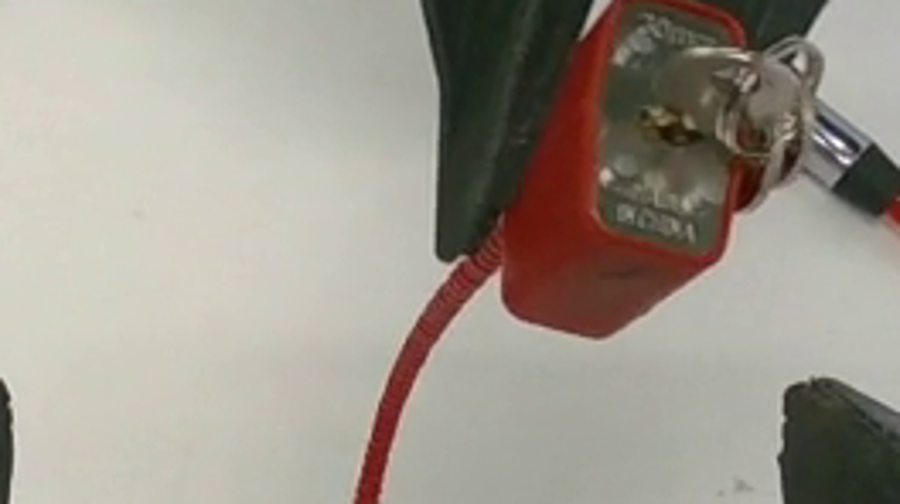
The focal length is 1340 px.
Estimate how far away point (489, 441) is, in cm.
43.5
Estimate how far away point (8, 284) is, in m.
0.43
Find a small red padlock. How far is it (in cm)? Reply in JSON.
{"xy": [628, 202], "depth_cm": 14.4}
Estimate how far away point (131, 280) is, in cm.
44.2
